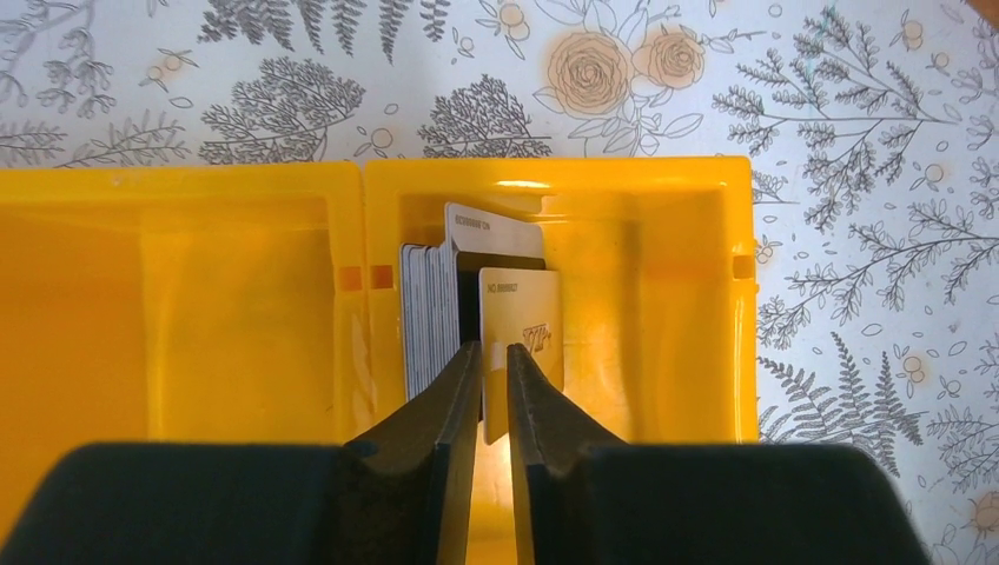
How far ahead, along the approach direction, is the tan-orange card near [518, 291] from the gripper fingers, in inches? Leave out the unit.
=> 1.1
